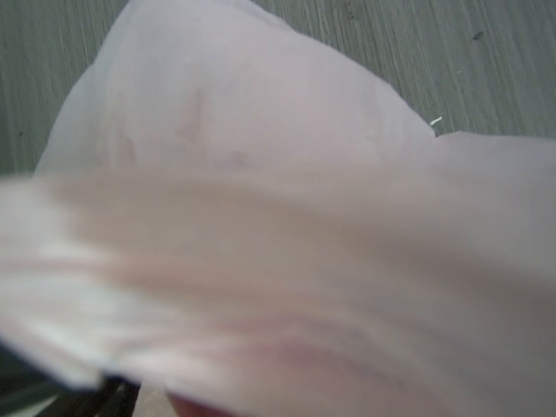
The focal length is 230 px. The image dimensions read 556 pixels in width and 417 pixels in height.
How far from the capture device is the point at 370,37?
0.182m

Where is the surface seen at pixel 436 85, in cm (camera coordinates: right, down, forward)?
(11.6, -8.5, 18.4)

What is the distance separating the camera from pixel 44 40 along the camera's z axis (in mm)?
153

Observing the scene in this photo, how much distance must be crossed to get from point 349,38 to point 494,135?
125mm

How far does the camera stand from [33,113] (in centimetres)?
14.7

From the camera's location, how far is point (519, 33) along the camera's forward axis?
194 millimetres

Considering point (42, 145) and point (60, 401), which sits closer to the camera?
point (60, 401)

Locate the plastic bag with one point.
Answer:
[266, 216]

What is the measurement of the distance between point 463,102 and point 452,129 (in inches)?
0.85

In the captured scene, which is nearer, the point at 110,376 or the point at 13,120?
the point at 110,376

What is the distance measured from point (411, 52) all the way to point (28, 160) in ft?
0.923

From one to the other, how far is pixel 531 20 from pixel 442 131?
0.361 ft

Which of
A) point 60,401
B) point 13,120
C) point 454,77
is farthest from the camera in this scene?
point 454,77

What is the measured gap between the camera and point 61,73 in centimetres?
15.2

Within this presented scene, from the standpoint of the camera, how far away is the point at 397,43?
0.184m

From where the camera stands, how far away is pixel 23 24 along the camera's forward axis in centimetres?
15.3

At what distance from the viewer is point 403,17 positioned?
0.186m

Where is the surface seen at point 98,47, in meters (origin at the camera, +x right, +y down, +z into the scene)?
(-0.128, -0.108, 0.157)
